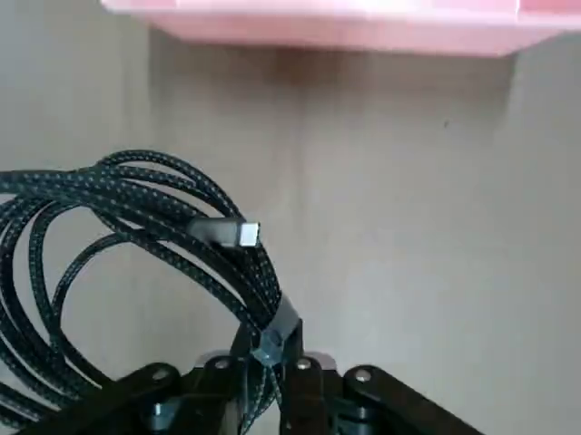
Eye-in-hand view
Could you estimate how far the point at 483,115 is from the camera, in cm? I'd estimate 31.2cm.
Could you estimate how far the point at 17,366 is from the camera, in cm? I'd estimate 17.3cm.
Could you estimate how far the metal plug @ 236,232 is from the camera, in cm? I'd estimate 14.0cm.
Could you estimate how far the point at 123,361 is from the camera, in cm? I'd estimate 41.1cm.
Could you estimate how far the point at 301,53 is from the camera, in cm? I'd estimate 32.1cm.
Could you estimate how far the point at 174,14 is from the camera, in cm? I'd estimate 23.7cm.
